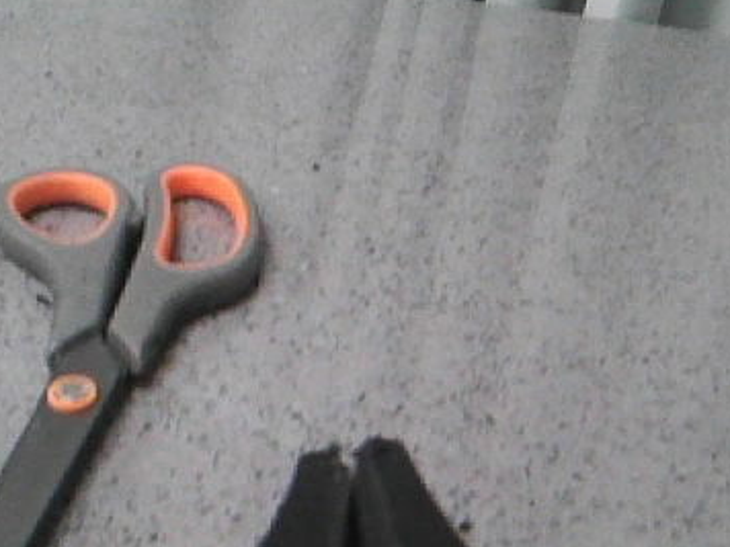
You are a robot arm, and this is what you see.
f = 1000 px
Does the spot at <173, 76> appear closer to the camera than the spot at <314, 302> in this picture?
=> no
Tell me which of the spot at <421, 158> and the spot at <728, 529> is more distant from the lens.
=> the spot at <421, 158>
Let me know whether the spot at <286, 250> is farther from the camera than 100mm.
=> yes
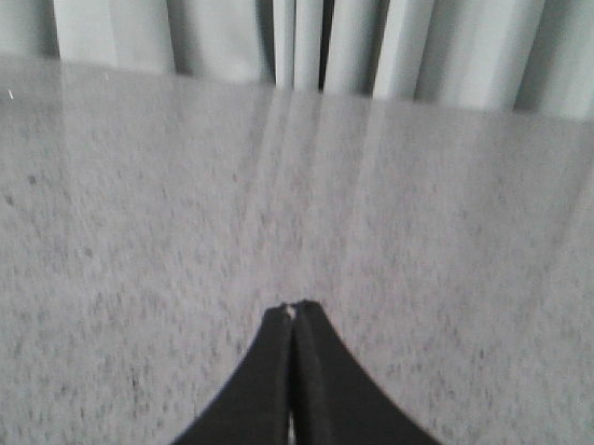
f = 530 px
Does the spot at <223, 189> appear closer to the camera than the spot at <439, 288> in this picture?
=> no
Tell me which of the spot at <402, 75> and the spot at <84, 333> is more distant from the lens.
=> the spot at <402, 75>
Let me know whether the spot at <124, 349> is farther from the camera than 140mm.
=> yes
